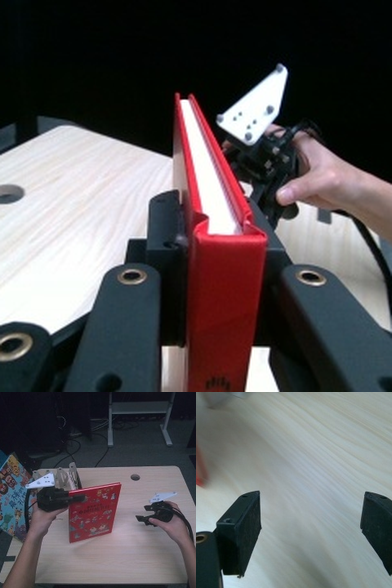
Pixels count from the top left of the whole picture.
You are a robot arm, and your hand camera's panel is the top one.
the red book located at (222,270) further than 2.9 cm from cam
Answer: Yes.
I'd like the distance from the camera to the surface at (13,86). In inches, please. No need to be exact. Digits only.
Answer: 63
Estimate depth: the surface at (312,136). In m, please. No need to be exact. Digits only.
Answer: 0.39
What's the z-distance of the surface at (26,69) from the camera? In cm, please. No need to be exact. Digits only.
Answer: 159
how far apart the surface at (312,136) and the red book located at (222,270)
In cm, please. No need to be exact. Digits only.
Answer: 35
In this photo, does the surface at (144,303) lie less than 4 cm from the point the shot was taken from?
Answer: No.
